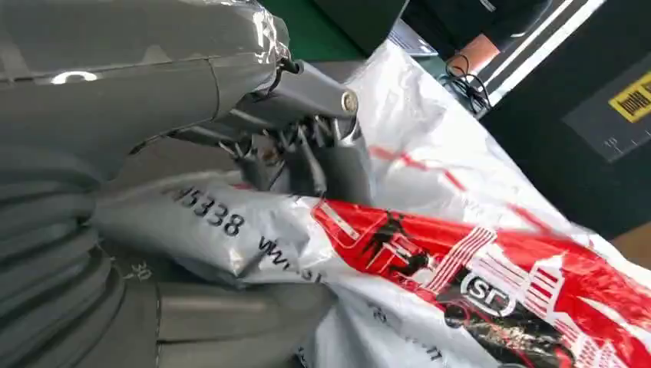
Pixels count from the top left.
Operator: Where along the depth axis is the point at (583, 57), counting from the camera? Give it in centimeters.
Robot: 21.6 cm
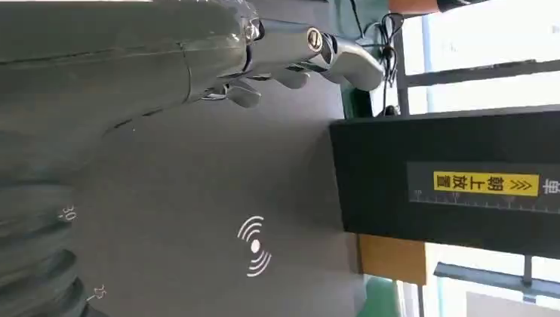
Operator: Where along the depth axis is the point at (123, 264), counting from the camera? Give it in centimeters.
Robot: 17.1 cm
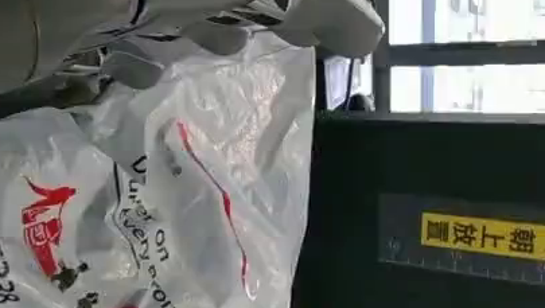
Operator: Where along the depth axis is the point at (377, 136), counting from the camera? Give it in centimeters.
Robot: 33.1 cm
